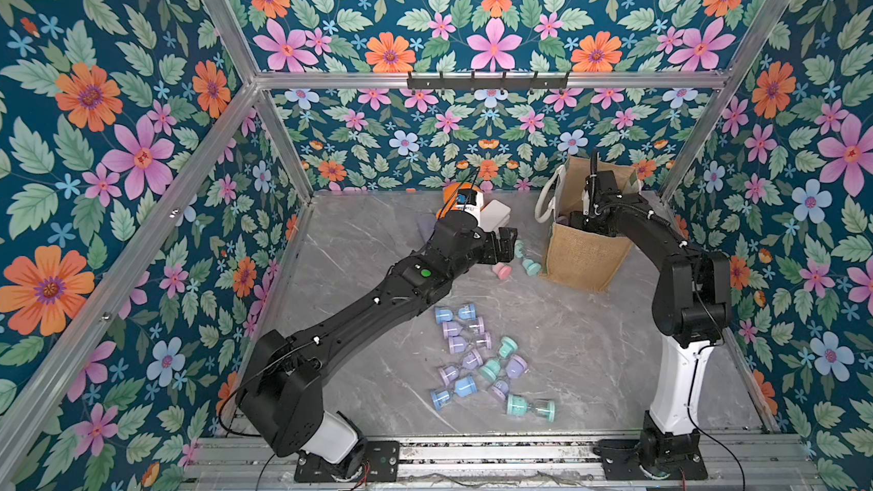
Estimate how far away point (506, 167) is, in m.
1.191
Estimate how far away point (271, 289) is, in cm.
106.3
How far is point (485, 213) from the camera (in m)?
1.112
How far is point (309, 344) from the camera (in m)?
0.451
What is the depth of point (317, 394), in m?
0.428
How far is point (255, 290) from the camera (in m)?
1.003
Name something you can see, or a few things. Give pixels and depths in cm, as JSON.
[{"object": "purple hourglass", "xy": [449, 373], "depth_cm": 83.2}, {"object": "teal hourglass", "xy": [508, 345], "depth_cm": 88.3}, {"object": "blue hourglass", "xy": [434, 393], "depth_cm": 80.7}]
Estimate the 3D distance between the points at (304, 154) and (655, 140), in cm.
105.8
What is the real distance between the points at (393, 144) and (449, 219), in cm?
59.7
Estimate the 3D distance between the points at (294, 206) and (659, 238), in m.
1.059
